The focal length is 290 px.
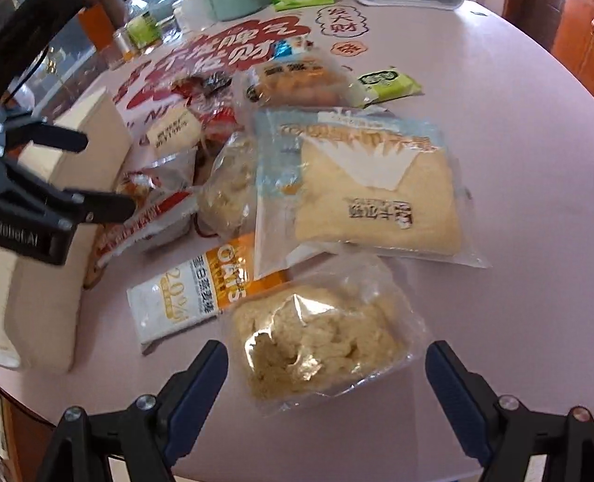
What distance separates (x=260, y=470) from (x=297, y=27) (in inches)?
22.95

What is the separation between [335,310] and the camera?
0.140 metres

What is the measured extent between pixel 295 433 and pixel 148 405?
0.102 m

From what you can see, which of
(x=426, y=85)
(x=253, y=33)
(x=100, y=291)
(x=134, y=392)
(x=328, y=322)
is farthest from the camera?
(x=253, y=33)

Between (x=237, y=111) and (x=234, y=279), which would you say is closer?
(x=234, y=279)

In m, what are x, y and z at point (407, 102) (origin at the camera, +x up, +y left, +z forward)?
(0.142, -0.106, 0.247)

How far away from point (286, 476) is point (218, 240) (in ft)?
0.554

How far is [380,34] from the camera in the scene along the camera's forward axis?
0.342m

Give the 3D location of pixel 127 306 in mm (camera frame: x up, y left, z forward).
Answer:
(-50, 142, 203)

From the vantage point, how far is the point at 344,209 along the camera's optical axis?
0.154 m

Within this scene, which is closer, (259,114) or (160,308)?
(160,308)

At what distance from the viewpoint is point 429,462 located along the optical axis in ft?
0.366

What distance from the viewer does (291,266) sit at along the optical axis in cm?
17.3

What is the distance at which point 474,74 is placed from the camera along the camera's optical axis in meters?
0.263

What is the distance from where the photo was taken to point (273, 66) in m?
0.242

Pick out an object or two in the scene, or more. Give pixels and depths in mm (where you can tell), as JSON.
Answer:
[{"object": "cream bin", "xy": [49, 280]}, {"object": "pink table", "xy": [535, 205], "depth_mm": 169}, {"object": "large toast bag", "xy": [372, 191], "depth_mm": 159}]

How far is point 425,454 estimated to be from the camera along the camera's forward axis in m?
0.115

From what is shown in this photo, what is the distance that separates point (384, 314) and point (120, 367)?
200mm
